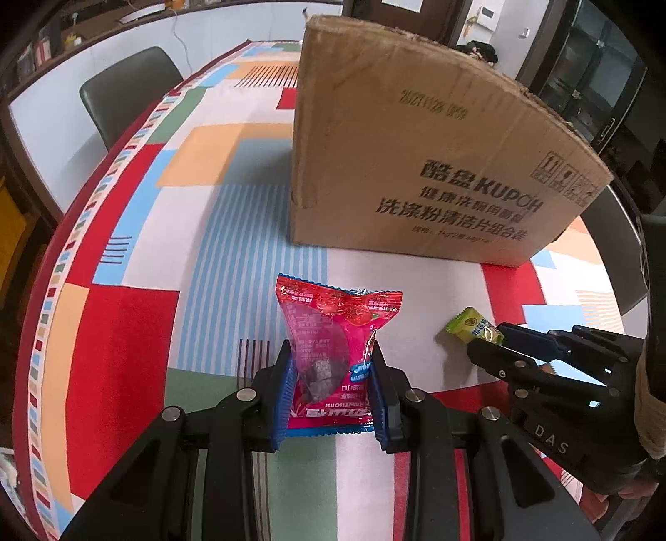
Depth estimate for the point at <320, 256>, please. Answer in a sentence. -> The point at <320, 256> sits 0.190 meters from the camera.
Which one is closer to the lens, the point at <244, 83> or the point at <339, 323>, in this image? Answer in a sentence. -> Weighing the point at <244, 83> against the point at <339, 323> for camera distance, the nearer is the point at <339, 323>.
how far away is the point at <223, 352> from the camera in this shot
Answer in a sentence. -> In this image, the depth of the point at <223, 352> is roughly 0.149 meters.
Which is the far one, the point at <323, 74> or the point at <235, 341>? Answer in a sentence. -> Comparing how far the point at <323, 74> and the point at <235, 341> are from the camera, the farther is the point at <235, 341>.
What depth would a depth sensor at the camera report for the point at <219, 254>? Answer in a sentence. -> From the lens, the point at <219, 254> is about 0.180 meters away.
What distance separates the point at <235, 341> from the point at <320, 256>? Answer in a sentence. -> The straight-line distance between the point at <235, 341> and the point at <320, 256> is 0.086 meters.
